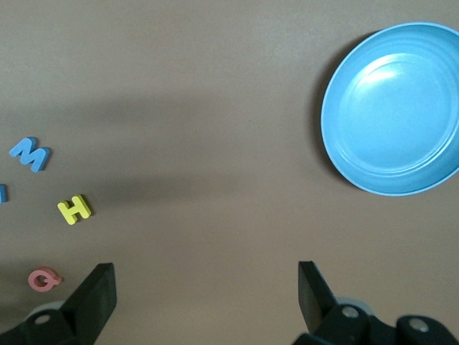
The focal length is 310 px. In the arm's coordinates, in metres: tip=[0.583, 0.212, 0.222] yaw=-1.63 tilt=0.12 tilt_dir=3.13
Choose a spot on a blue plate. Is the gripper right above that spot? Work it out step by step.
Blue plate: at (403, 112)
Going straight down, the gripper lands at: (216, 159)
Gap right in the picture ≈ 0.227 m
Gap up in the picture ≈ 0.056 m
Picture right, in the arm's axes = (cos(yaw), sin(yaw)) = (cos(-1.63), sin(-1.63)) = (-0.059, -0.998)
Picture up, in the arm's axes = (-sin(yaw), cos(yaw)) = (0.998, -0.059)
Move = gap right × picture right + gap up × picture up = 0.227 × (-0.059, -0.998) + 0.056 × (0.998, -0.059) = (0.042, -0.230) m
Target = tip + move = (0.583, 0.212) + (0.042, -0.230) = (0.625, -0.018) m
Distance to move = √(0.042² + (-0.230)²) = 0.234 m
Lined up (within 0.02 m)? 0.234 ≥ 0.02, so no
